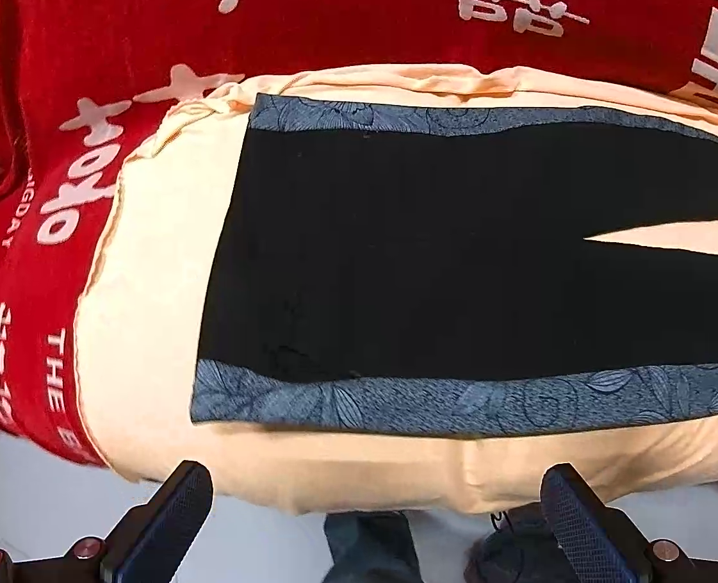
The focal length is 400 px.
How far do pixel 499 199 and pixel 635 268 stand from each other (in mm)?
145

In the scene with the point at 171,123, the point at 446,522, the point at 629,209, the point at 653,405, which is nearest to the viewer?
the point at 653,405

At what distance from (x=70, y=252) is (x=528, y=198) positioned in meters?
0.562

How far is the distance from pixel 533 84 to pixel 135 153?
525 millimetres

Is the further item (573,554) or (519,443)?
(519,443)

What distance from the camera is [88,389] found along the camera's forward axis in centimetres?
37.1

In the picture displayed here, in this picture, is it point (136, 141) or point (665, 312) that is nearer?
point (665, 312)

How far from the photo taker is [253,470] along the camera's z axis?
1.076ft

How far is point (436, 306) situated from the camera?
1.076ft

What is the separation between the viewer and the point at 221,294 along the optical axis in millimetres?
345

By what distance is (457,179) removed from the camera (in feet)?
1.215

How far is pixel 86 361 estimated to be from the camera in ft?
1.249

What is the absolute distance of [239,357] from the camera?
31.5 centimetres

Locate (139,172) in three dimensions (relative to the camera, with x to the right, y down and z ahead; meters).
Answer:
(-0.290, -0.169, 0.458)

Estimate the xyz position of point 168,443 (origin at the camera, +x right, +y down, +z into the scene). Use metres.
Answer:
(-0.193, 0.145, 0.344)

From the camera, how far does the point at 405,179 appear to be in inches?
14.57

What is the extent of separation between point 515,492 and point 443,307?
182 mm

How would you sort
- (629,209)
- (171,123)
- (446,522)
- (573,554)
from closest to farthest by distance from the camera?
(573,554), (629,209), (171,123), (446,522)

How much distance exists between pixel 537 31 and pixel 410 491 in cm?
50.5

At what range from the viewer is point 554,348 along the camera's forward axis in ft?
0.963

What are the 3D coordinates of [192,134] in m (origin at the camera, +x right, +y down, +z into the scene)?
(-0.216, -0.212, 0.461)

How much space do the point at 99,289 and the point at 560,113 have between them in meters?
0.575

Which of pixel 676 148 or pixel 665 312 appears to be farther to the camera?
pixel 676 148
